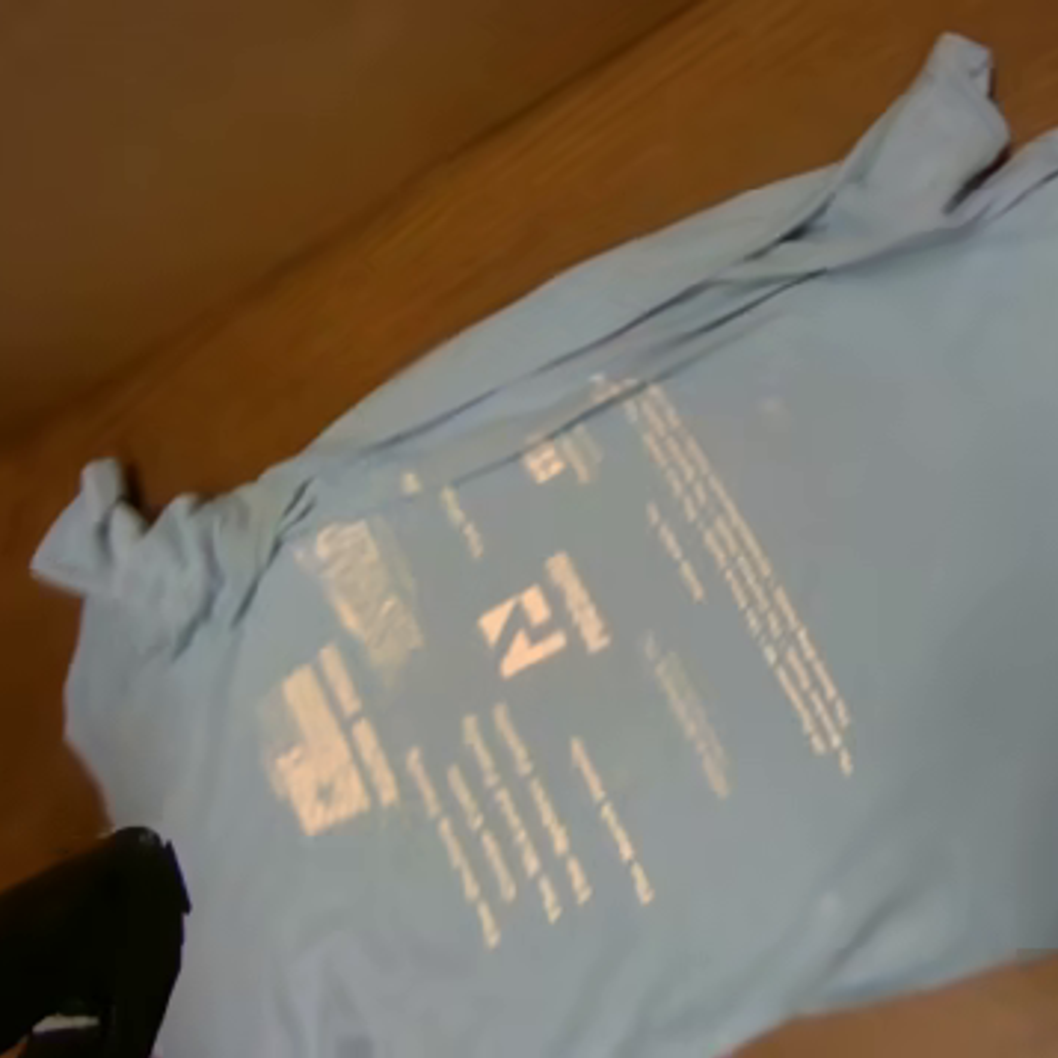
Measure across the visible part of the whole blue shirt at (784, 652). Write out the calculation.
Physical size ≈ 39.6 cm
Opposite edges: (627, 243), (913, 987)
Apparent size = sqrt((913 - 627)^2 + (987 - 243)^2) = 797 px
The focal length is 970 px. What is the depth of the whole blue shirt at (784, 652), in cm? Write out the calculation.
Distance from the camera = focal length * physical size / apparent size = 970 * 39.6 / 797 = 48.2 cm
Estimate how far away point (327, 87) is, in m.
0.486
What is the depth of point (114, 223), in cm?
51.8
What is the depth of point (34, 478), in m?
0.677
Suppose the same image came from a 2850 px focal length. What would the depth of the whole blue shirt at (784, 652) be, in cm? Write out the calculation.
Distance from the camera = focal length * physical size / apparent size = 2850 * 39.6 / 797 = 141.6 cm
